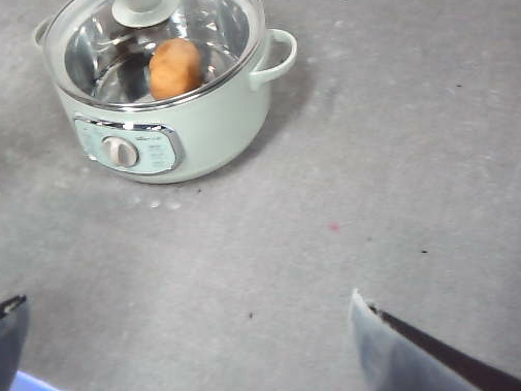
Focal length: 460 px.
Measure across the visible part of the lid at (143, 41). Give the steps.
Real size: about 24.1 cm
Edge pixels: (44, 47), (262, 34)
Apparent size = sqrt((262 - 44)^2 + (47 - 34)^2) = 218 px
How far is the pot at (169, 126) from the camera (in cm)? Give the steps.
Real size: about 23.0 cm
Edge pixels: (69, 119), (265, 21)
Apparent size = sqrt((265 - 69)^2 + (119 - 21)^2) = 219 px
Depth = focal length * real size / apparent size = 460 * 23.0 / 219 = 48.3 cm
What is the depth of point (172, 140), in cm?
46.9
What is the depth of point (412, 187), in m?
0.512
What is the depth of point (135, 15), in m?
0.476
